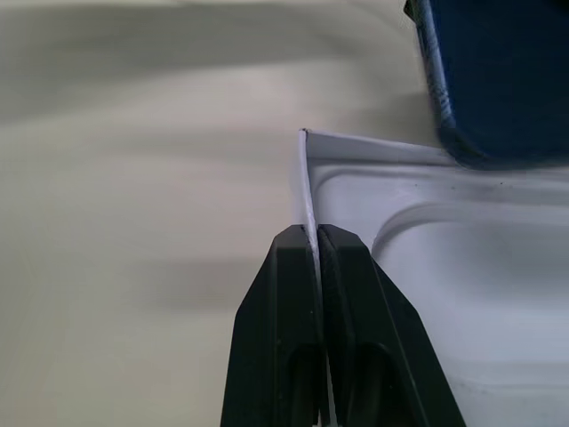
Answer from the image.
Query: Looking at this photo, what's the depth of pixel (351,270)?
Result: Close to 0.069 m.
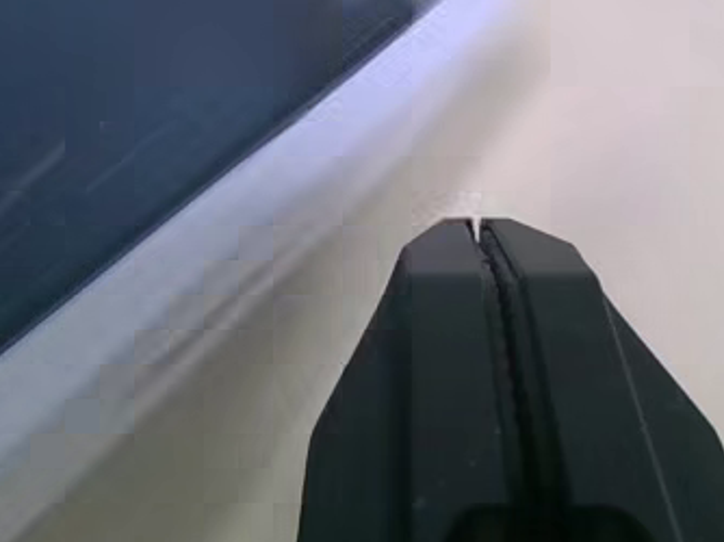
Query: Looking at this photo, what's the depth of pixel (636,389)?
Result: Close to 0.068 m.
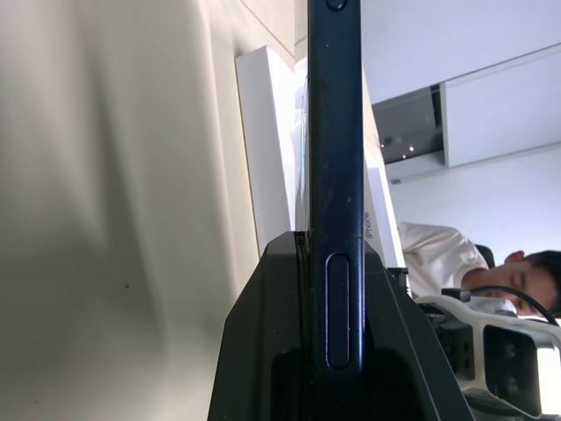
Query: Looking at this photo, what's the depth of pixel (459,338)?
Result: Close to 0.212 m.
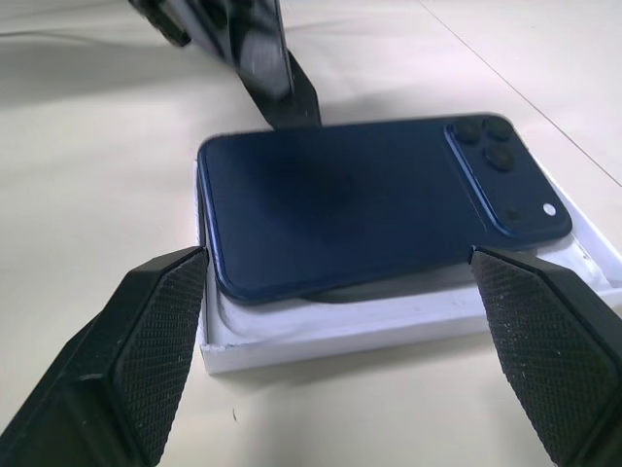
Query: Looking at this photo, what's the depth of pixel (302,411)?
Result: Close to 0.127 m.
